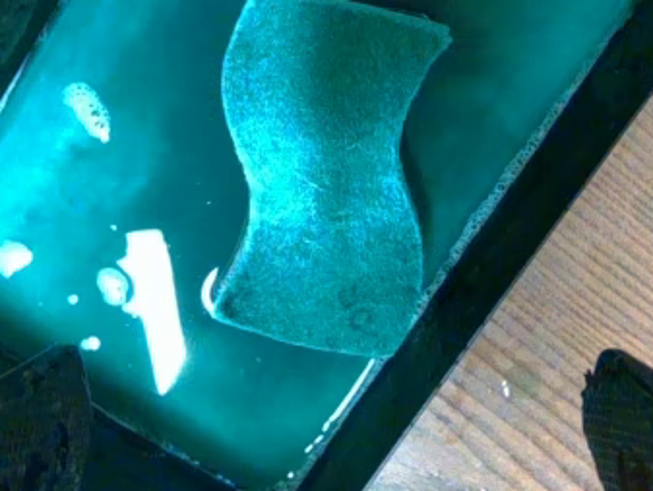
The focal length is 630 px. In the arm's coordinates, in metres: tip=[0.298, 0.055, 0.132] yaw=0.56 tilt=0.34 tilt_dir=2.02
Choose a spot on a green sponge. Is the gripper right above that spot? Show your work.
Green sponge: at (324, 169)
Where the gripper would land: (320, 219)
Error right in the picture ≈ 0.001 m
Error up in the picture ≈ 0.017 m
Picture right, in the arm's axes = (cos(yaw), sin(yaw)) = (cos(0.56), sin(0.56)) = (0.847, 0.531)
Picture up, in the arm's axes = (-sin(yaw), cos(yaw)) = (-0.531, 0.847)
Move = error right × picture right + error up × picture up = 0.001 × (0.847, 0.531) + 0.017 × (-0.531, 0.847) = (-0.008, 0.015) m
Goal = tip + move = (0.298, 0.055) + (-0.008, 0.015) = (0.290, 0.070) m
Distance to move = √((-0.008)² + 0.015²) = 0.017 m
Lined up (within 0.02 m)? 0.017 < 0.02, so yes
